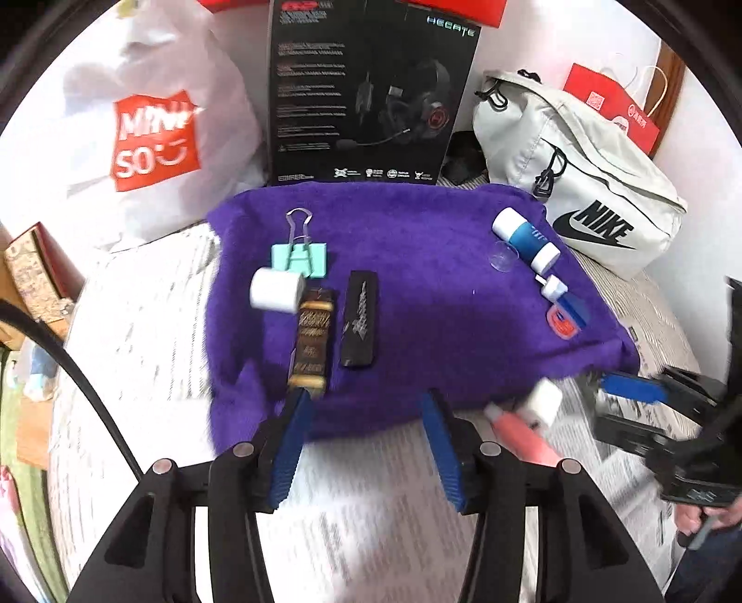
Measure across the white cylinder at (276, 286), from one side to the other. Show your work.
Actual size ≈ 2.8 cm
Edge pixels: (272, 311), (279, 271)
Apparent size = sqrt((279 - 272)^2 + (311 - 271)^2) = 41 px
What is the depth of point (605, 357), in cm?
18.0
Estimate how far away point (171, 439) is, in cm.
13.8
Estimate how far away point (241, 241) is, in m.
0.200
